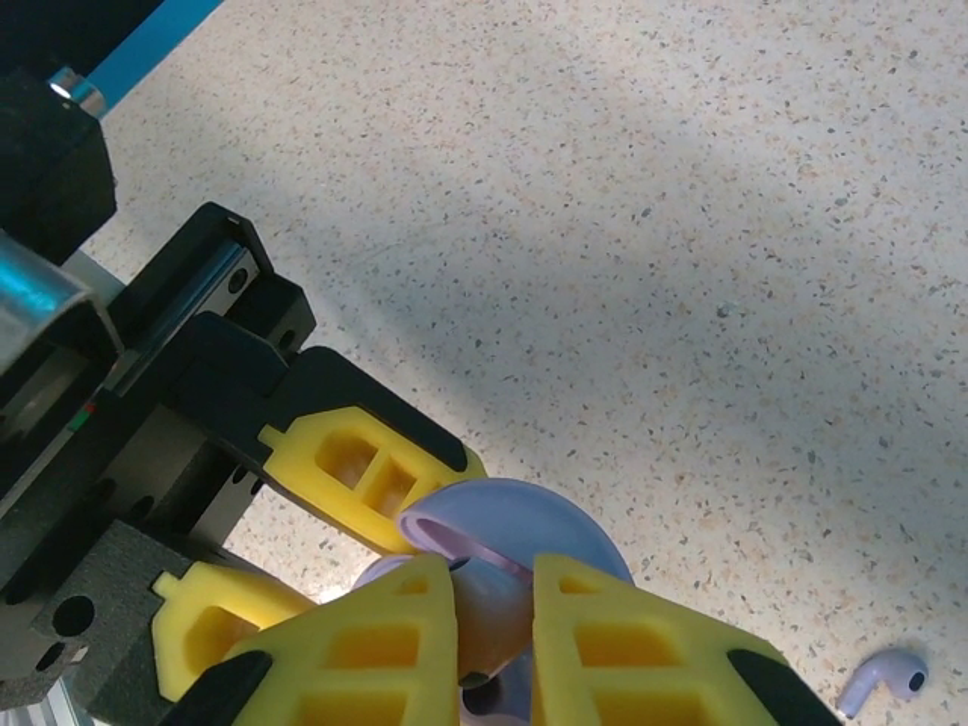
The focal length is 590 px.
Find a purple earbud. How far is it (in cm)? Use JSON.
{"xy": [896, 666], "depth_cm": 19.9}
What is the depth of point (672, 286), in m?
0.277
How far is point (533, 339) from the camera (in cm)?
29.0
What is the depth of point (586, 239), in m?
0.299
